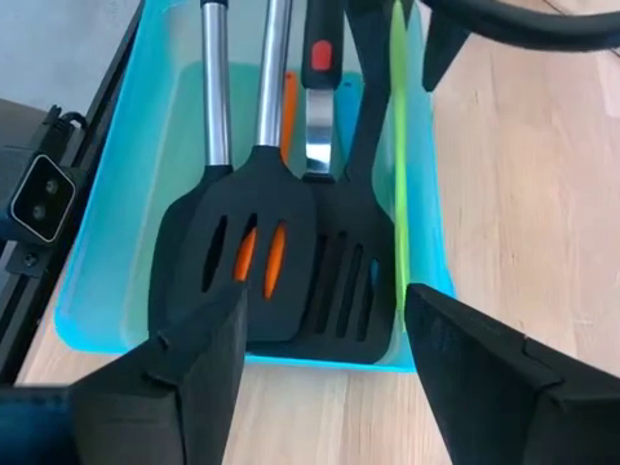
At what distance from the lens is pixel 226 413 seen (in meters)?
0.086

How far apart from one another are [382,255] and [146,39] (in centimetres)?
23.1

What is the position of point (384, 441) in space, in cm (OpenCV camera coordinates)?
(4.2, 11.8, 23.8)

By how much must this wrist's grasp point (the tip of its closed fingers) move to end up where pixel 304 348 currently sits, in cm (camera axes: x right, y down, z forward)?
(-0.9, 4.6, 12.5)

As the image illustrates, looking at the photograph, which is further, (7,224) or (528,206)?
(528,206)

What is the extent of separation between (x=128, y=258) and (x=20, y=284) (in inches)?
2.62

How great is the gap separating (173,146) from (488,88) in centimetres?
26.0

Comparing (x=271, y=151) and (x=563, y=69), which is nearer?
(x=271, y=151)

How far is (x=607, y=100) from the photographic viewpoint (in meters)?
0.358

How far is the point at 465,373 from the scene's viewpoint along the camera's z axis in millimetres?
79

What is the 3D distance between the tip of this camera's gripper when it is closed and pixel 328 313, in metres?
0.139

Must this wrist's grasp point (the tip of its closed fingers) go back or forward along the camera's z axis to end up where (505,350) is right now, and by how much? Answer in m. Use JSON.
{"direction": "back", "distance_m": 0.038}

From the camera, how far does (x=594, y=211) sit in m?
0.312

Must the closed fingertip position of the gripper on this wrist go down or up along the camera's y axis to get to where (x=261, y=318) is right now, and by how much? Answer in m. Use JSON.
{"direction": "down", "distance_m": 0.030}

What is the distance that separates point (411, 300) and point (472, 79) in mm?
311

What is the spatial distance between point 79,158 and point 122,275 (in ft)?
0.306

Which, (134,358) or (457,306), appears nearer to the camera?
(134,358)

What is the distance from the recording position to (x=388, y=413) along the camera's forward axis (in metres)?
0.244

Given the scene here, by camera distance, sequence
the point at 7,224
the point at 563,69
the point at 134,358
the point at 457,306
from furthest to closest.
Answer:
the point at 563,69 → the point at 7,224 → the point at 457,306 → the point at 134,358

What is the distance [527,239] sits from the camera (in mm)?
298

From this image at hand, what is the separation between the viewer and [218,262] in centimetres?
25.1

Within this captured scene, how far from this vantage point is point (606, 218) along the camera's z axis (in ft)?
1.017

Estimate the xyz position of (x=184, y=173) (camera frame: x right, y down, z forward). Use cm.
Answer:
(-9.1, -4.2, 29.8)

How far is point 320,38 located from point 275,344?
19.3 centimetres

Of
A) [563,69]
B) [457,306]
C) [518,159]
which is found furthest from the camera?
[563,69]

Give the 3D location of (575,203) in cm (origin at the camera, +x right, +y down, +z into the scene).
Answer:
(19.4, -2.1, 31.3)

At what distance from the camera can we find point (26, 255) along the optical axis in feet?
0.835
